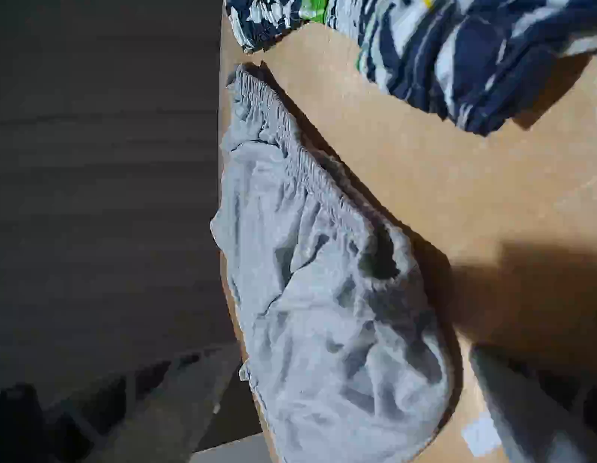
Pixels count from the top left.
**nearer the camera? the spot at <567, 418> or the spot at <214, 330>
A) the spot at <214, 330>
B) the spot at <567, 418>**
B

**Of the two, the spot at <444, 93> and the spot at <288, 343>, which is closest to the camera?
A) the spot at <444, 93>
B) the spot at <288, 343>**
A

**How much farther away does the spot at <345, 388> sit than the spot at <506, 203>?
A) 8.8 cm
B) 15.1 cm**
A

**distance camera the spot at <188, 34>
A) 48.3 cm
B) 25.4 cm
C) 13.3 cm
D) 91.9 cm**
D

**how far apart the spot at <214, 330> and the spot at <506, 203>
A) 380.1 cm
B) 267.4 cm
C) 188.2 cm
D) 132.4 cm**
C

